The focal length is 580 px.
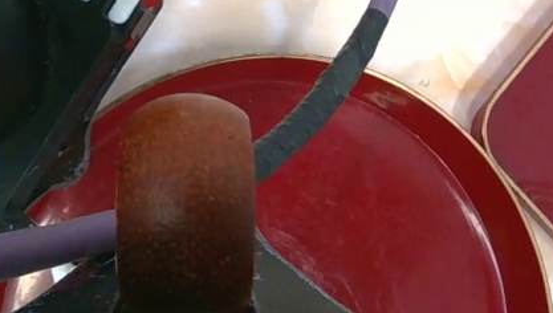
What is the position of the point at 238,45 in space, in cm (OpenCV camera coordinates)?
(-2.1, -6.0, 31.0)

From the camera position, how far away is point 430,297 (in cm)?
33.8

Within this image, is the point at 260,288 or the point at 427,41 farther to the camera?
the point at 427,41

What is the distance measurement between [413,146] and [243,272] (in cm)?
28.1

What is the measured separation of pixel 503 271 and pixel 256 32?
19.5 cm

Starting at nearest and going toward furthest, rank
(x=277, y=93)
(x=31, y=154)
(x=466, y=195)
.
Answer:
1. (x=31, y=154)
2. (x=277, y=93)
3. (x=466, y=195)

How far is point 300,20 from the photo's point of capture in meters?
0.32

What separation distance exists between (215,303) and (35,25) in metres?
0.12

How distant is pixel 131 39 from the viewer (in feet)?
0.57

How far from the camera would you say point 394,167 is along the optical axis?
33.5cm

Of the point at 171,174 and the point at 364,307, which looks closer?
the point at 171,174

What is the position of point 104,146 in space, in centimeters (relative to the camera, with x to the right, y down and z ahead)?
(-8.6, -0.5, 27.9)

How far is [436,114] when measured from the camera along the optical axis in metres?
0.32

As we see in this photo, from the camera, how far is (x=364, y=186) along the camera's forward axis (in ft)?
1.08

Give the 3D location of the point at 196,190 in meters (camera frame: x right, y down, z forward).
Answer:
(-0.009, 0.004, 0.067)

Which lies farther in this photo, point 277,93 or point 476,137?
point 476,137

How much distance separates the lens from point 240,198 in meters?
0.07

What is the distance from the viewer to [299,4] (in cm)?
32.2

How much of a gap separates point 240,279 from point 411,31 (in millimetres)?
299

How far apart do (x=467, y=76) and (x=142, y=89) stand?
19.5 centimetres

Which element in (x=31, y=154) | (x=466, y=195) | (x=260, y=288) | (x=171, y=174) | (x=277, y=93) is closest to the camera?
(x=171, y=174)

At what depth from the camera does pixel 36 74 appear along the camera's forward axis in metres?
0.16

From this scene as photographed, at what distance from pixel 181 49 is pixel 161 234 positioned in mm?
245
